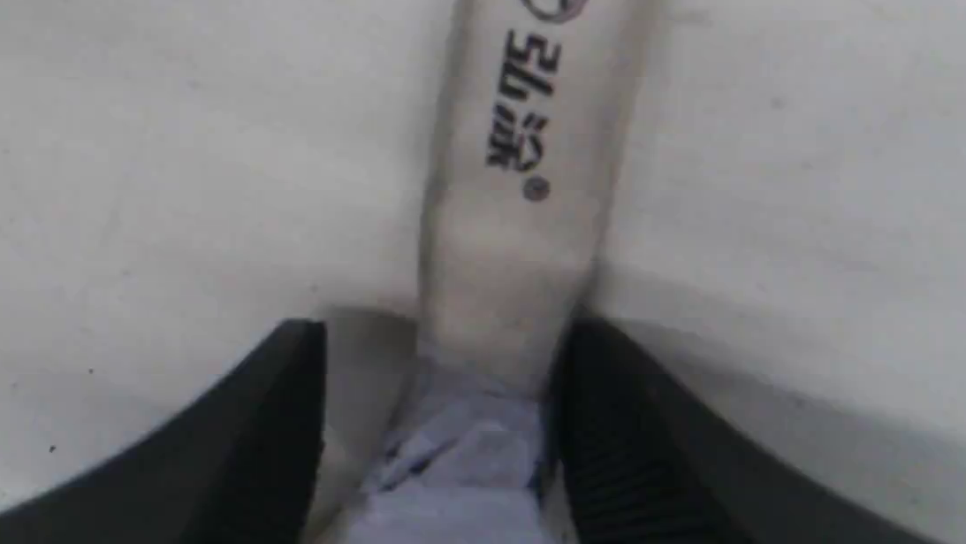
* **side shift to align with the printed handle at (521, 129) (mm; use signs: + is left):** -9
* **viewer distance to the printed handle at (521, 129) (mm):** 102
